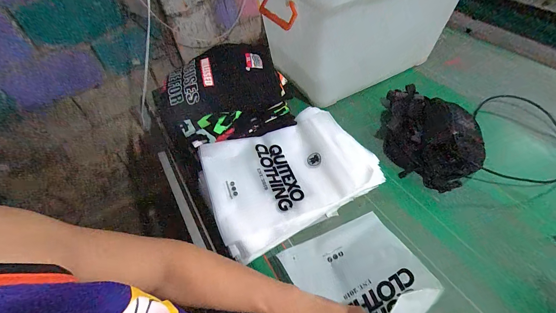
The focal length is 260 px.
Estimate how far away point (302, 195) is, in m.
0.630
